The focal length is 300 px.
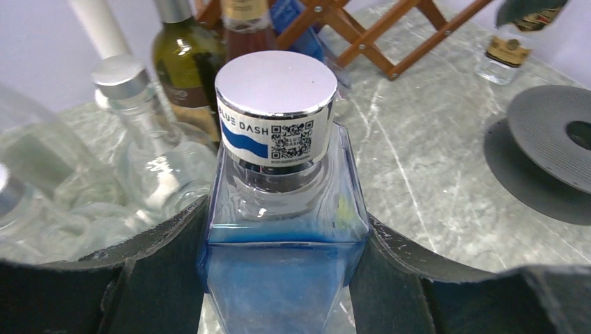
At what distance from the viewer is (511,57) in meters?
0.505

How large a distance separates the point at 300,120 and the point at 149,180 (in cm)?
22.9

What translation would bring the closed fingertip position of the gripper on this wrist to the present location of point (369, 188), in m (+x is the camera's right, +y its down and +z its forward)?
(0.111, 0.010, 0.274)

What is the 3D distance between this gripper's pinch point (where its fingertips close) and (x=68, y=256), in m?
0.159

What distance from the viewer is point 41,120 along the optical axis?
0.933 feet

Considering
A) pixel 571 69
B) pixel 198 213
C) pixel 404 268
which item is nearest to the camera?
pixel 404 268

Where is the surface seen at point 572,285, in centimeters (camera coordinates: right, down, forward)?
(3.0, 1.3, 3.3)

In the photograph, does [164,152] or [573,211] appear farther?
[573,211]

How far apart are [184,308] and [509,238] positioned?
42.3 centimetres

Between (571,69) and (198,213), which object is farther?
(571,69)

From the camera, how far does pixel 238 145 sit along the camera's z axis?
0.304 feet

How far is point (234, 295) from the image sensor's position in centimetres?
11.7

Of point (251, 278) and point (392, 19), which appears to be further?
point (392, 19)

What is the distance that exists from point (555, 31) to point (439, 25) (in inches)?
11.65

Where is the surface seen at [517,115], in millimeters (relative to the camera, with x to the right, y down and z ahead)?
(308, -73, 412)

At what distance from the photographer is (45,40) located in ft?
1.453

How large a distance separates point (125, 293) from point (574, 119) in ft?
1.817

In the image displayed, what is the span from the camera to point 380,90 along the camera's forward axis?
540 millimetres

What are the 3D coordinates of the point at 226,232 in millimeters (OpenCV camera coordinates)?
(-23, 21, 100)

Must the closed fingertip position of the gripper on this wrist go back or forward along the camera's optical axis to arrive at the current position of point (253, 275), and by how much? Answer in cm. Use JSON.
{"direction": "back", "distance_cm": 4.0}

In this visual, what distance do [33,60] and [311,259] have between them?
56.6 centimetres

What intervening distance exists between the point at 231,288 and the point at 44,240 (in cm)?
14.4

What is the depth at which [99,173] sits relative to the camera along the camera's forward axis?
14.75 inches

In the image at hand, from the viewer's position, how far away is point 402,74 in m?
0.565

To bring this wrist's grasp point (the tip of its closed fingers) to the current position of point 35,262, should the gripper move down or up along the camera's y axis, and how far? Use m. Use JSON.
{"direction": "down", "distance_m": 0.043}

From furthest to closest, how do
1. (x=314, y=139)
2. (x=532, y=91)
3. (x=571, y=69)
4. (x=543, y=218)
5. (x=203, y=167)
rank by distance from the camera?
1. (x=571, y=69)
2. (x=532, y=91)
3. (x=543, y=218)
4. (x=203, y=167)
5. (x=314, y=139)

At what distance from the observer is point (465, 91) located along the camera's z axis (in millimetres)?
539
